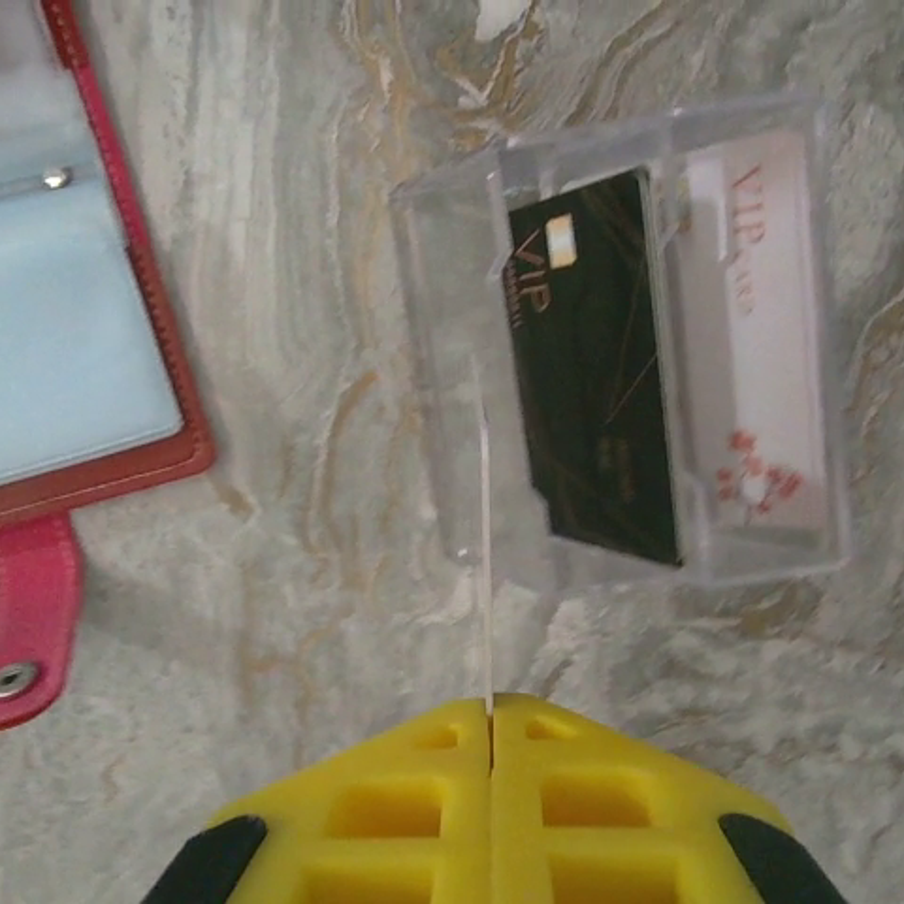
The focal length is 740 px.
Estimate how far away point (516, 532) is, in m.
0.215
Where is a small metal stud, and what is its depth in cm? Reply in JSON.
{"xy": [12, 678], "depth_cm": 16.6}
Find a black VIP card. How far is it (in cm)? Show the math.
Pixel: (577, 272)
Edges: (570, 190), (602, 545)
Span in the image = sqrt((602 - 570)^2 + (545 - 190)^2) = 356 px
Actual span: about 8.6 cm
Distance from the camera = focal length * actual span / span in the image = 740 * 8.6 / 356 = 17.9 cm
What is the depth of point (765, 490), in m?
0.169
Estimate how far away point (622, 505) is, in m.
0.177
